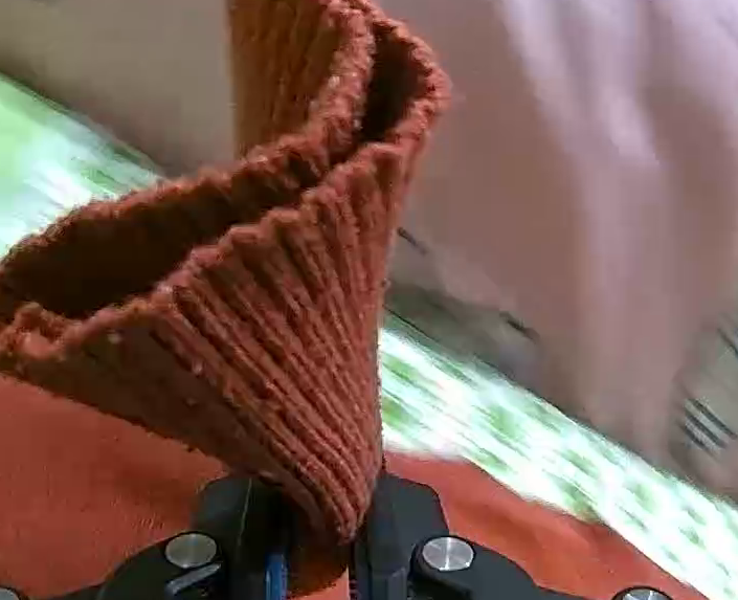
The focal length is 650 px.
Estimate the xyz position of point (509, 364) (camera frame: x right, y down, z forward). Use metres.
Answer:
(0.096, 0.045, 0.431)

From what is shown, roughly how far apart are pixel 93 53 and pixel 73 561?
0.25 m

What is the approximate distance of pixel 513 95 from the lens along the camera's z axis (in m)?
0.30

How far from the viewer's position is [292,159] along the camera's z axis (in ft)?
0.19

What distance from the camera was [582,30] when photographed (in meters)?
0.28

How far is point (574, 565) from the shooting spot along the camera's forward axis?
0.34m

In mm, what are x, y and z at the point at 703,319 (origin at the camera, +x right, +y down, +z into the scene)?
(243, 17, 423)

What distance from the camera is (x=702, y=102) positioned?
31.9 cm

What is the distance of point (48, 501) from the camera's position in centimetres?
20.4

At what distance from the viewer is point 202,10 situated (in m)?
0.28

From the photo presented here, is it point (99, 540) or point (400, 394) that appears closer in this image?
point (99, 540)

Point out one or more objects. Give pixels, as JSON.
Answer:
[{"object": "sleeve cuff", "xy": [217, 227]}]

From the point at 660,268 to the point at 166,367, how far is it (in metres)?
0.39

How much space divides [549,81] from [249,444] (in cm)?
27.5

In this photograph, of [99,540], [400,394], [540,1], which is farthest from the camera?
[400,394]

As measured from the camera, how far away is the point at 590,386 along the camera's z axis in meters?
0.44

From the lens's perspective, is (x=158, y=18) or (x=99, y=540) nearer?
(x=99, y=540)

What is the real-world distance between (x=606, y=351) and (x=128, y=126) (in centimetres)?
33.7
